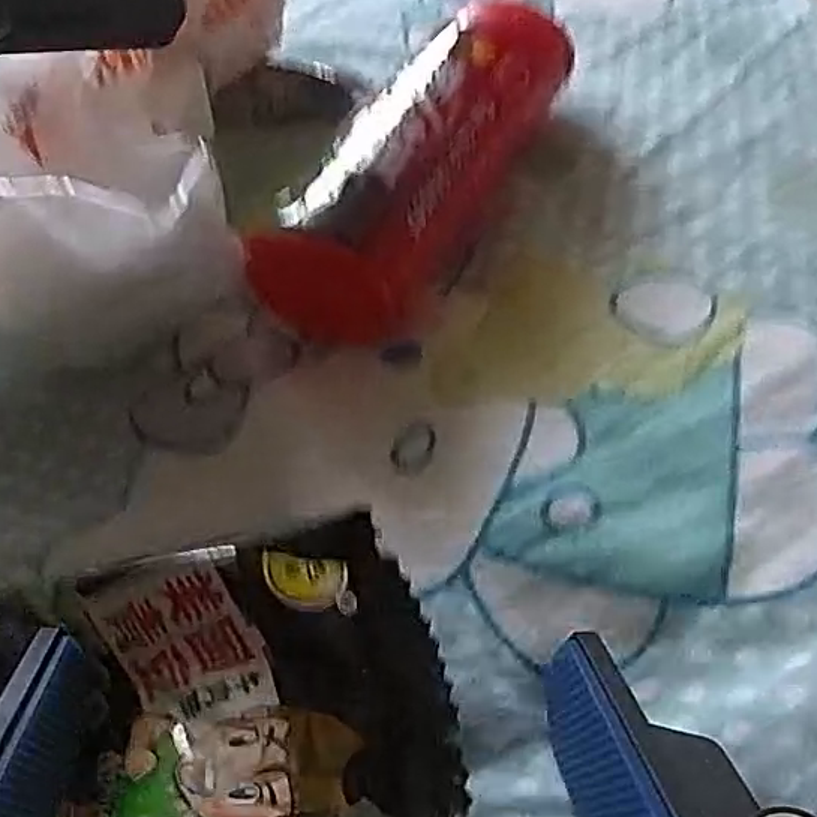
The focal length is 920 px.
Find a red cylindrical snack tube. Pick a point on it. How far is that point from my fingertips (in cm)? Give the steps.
Where the fingertips would meet: pixel (325, 676), depth: about 12.9 cm
Red cylindrical snack tube: pixel (412, 173), depth: about 16.3 cm
Forward = object depth - fingertip depth = 16.3 - 12.9 = 3.4 cm
Right of the fingertips: about 1.6 cm
Down from the fingertips: about -8.2 cm
Distance = sqrt(forward^2 + right^2 + down^2) = sqrt(3.4^2 + 1.6^2 + (-8.2)^2) = 9.0 cm
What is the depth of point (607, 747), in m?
0.09
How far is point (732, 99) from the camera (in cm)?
19.0
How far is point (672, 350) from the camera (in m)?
0.15
